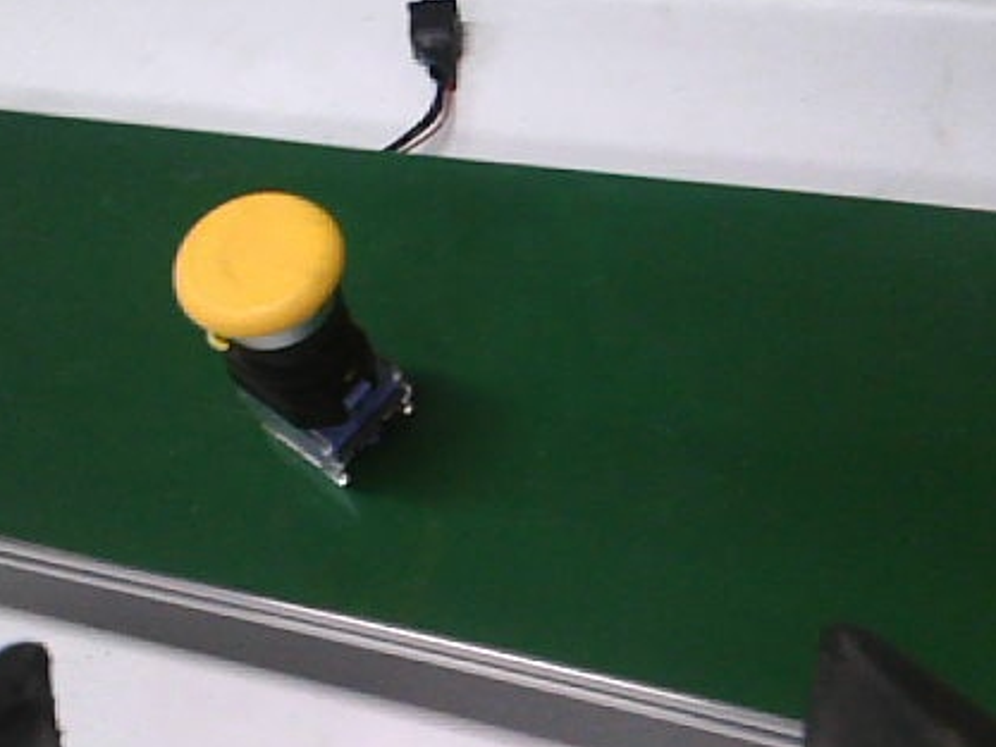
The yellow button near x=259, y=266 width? approx. 0.034 metres
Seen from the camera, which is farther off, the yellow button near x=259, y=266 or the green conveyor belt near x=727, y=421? the green conveyor belt
